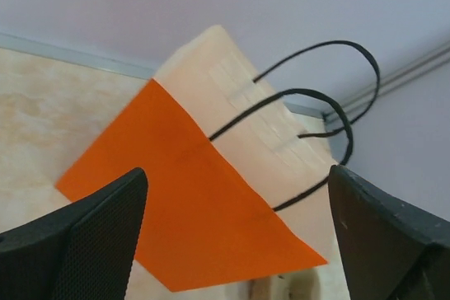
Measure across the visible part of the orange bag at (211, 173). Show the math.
Real size ≈ 20.5 cm
Opposite edges: (132, 101), (313, 266)
Size in pixels = √((313 − 132)² + (266 − 101)²) = 245 px
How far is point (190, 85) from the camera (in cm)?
33.4
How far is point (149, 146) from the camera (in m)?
0.305
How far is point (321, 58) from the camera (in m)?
0.702
